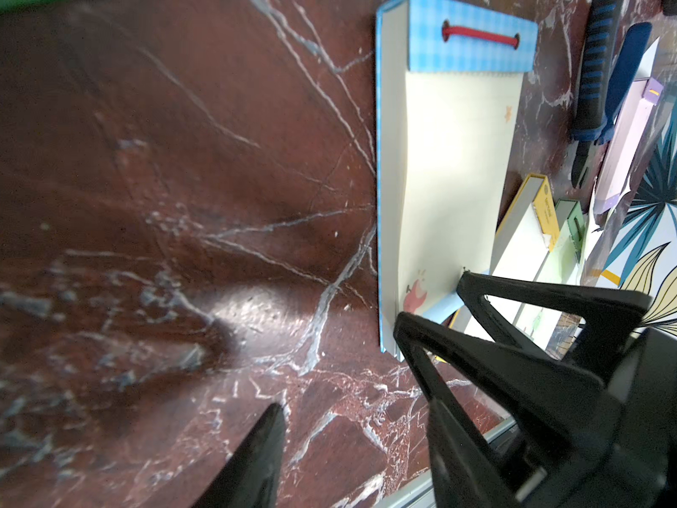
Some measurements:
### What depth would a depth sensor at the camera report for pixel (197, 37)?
7.4 cm

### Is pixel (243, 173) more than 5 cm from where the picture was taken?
yes

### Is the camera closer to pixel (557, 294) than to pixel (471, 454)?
no

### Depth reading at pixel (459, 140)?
12.4 cm

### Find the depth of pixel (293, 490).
15.3 cm

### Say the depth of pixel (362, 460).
18.8 cm

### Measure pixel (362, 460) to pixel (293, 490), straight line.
5.4 cm

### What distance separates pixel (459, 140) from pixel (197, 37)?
10.3 cm

